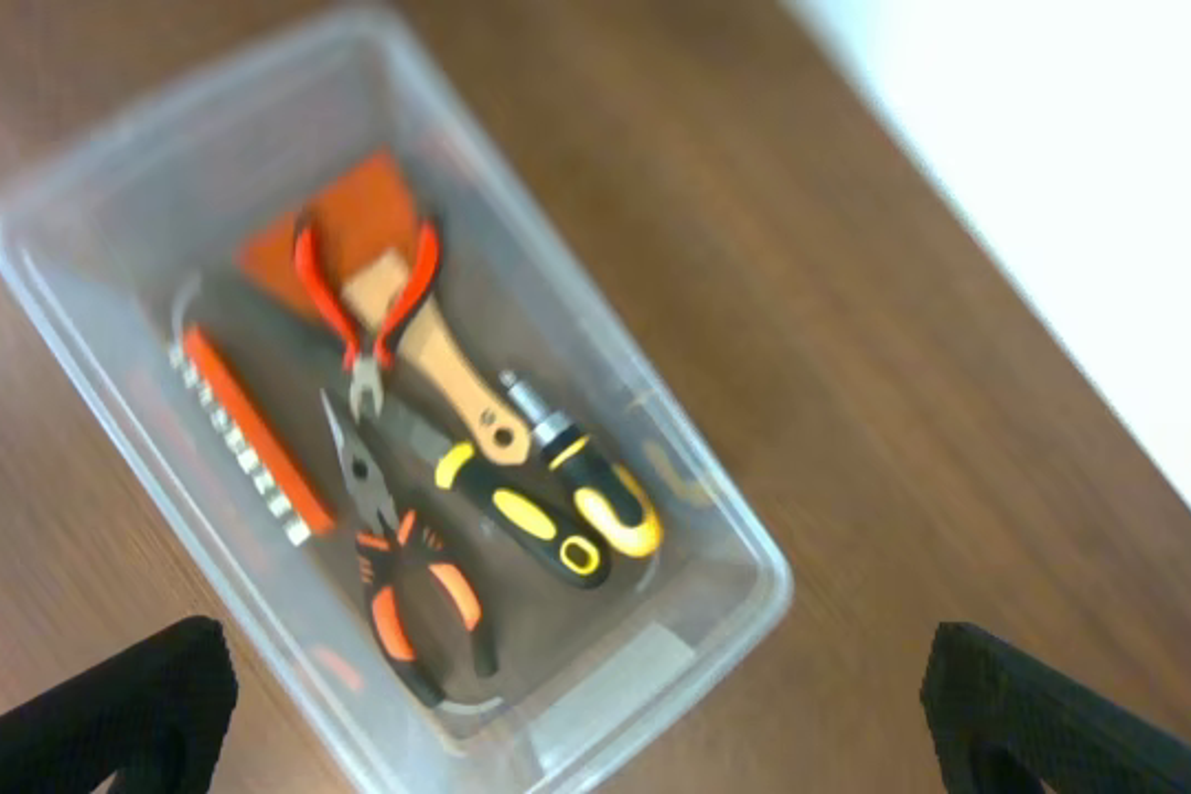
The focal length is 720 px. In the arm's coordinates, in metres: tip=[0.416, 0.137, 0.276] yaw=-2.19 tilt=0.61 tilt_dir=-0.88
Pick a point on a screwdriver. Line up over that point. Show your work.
Screwdriver: pixel (612, 499)
Spot straight below the gripper: (482, 543)
Gap right in the image ~ 0.063 m
Gap up in the image ~ 0.023 m
Image right, in the arm's axes = (cos(yaw), sin(yaw)) = (cos(-2.19), sin(-2.19)) = (-0.580, -0.814)
Image up, in the arm's axes = (-sin(yaw), cos(yaw)) = (0.814, -0.580)
Move = gap right * image right + gap up * image up = 0.063 * (-0.580, -0.814) + 0.023 * (0.814, -0.580) = (-0.018, -0.065) m
Target = tip + move = (0.416, 0.137) + (-0.018, -0.065) = (0.398, 0.072) m
Length of the move = sqrt((-0.018)**2 + (-0.065)**2) = 0.067 m
Lined up to begin with (within 0.02 m)? 0.067 >= 0.02, so no
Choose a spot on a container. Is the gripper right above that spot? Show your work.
Container: pixel (122, 223)
Spot straight below the gripper: (482, 543)
Gap right in the image ~ -0.194 m
Gap up in the image ~ 0.164 m
Image right, in the arm's axes = (cos(yaw), sin(yaw)) = (cos(-2.19), sin(-2.19)) = (-0.580, -0.814)
Image up, in the arm's axes = (-sin(yaw), cos(yaw)) = (0.814, -0.580)
Move = gap right * image right + gap up * image up = -0.194 * (-0.580, -0.814) + 0.164 * (0.814, -0.580) = (0.246, 0.063) m
Target = tip + move = (0.416, 0.137) + (0.246, 0.063) = (0.662, 0.200) m
Length of the move = sqrt(0.246**2 + 0.063**2) = 0.254 m
Lined up (within 0.02 m)? 0.254 >= 0.02, so no
